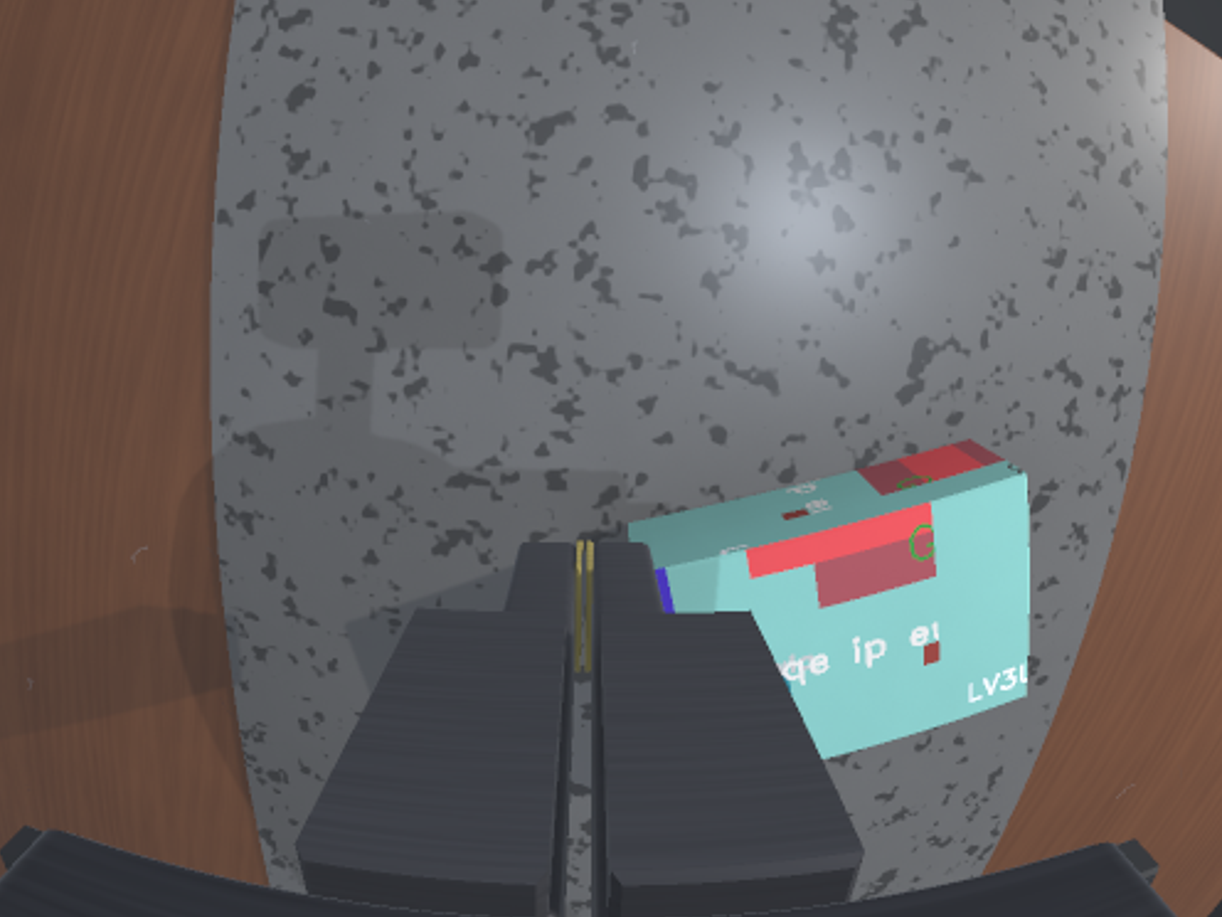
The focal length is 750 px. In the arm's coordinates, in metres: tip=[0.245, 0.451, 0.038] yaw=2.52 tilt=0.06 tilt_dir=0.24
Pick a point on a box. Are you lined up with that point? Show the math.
Box: pixel (870, 587)
Spot straight below the gripper: (592, 511)
Error right in the picture: about 0.069 m
Error up in the picture: about -0.007 m
Picture right, in the arm's axes = (cos(yaw), sin(yaw)) = (cos(2.52), sin(2.52)) = (-0.813, 0.582)
Picture up, in the arm's axes = (-sin(yaw), cos(yaw)) = (-0.582, -0.813)
Move = error right * picture right + error up * picture up = 0.069 * (-0.813, 0.582) + (-0.007) * (-0.582, -0.813) = (-0.052, 0.046) m
Goal = tip + move = (0.245, 0.451) + (-0.052, 0.046) = (0.193, 0.497) m
Length of the move = sqrt((-0.052)^2 + 0.046^2) = 0.069 m
Lined up (within 0.02 m)? 0.069 >= 0.02, so no
